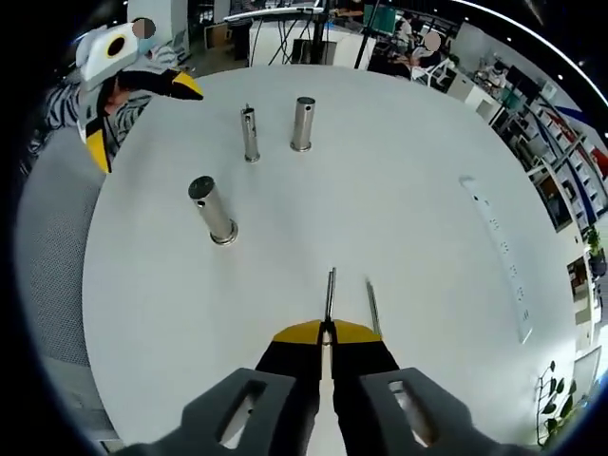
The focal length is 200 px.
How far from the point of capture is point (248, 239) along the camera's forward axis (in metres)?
0.171

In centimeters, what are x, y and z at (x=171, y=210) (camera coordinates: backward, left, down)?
(-17.1, 15.2, -2.3)

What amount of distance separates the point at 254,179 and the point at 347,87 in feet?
1.047

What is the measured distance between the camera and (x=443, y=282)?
6.99 inches

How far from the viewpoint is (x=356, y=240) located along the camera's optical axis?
7.28 inches

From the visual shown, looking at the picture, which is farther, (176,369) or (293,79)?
(293,79)

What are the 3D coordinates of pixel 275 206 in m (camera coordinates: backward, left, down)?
(-0.189, 0.039, -0.025)

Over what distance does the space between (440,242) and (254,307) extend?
0.204 meters

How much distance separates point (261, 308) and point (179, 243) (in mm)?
100

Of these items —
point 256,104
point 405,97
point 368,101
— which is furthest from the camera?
point 405,97

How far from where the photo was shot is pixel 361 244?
184mm

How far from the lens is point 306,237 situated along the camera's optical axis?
180 mm

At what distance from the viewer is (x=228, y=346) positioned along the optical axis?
5.04 inches

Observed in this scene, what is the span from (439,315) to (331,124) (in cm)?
28.0

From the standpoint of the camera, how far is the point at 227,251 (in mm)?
163

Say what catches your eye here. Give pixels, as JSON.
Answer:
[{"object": "cotter pin", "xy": [329, 294]}]

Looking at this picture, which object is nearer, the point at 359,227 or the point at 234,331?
the point at 234,331

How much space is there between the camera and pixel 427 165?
258mm
